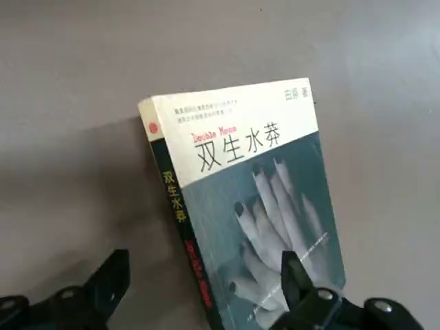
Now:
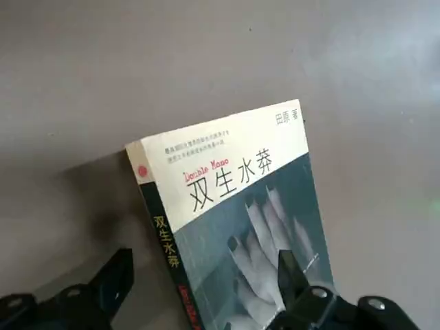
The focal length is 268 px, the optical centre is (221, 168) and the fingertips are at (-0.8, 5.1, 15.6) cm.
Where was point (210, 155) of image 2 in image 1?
[219, 121]
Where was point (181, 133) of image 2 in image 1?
[190, 96]
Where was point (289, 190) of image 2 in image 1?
[298, 166]
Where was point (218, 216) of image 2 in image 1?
[225, 179]
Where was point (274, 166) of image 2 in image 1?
[282, 140]
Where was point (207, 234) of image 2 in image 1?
[214, 194]
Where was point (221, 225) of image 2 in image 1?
[227, 188]
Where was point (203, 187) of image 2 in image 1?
[210, 150]
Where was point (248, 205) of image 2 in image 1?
[255, 174]
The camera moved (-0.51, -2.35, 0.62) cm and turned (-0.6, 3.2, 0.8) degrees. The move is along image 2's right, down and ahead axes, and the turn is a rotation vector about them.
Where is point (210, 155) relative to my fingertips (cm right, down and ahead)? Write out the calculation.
In image 1: (219, 121)
Lens distortion: small
Corrected for the turn = (219, 121) rotated by (0.6, -3.2, -0.8) degrees = (203, 118)
Parallax in y = 118 − 155 = -37 px
Pixels from centre = 118 − 168 = -50 px
Depth = (focal length × move down − pixels from centre × move ahead) / parallax = (268 × (-2.35) − (-50) × 0.62) / (-37) = (-629.8 − (-31)) / (-37) = -598.8 / (-37) = 16.2 cm
Right of the camera = (x − centre x) × depth / focal length = (210 − 221) × 16.2 / 268 = -0.7 cm
Down from the camera = (y − centre y) × depth / focal length = (155 − 168) × 16.2 / 268 = -0.8 cm
From the fingertips = (right, down, depth) − fingertips = (-0.7, -0.8, 16.2) − (-0.8, 5.1, 15.6) = (0.1, -5.9, 0.6) cm
Between the fingers? no
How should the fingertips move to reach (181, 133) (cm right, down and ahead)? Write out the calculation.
In image 1: (190, 96)
Lens distortion: small
Corrected for the turn = (190, 96) rotated by (0.6, -3.2, -0.8) degrees = (174, 93)
Parallax in y = 93 − 133 = -40 px
Pixels from centre = 93 − 168 = -75 px
Depth = (focal length × move down − pixels from centre × move ahead) / parallax = (268 × (-2.35) − (-75) × 0.62) / (-40) = (-629.8 − (-46.5)) / (-40) = -583.3 / (-40) = 14.6 cm
Right of the camera = (x − centre x) × depth / focal length = (181 − 221) × 14.6 / 268 = -2.2 cm
Down from the camera = (y − centre y) × depth / focal length = (133 − 168) × 14.6 / 268 = -1.9 cm
From the fingertips = (right, down, depth) − fingertips = (-2.2, -1.9, 14.6) − (-0.8, 5.1, 15.6) = (-1.4, -7.0, -1.0) cm
Between the fingers? no
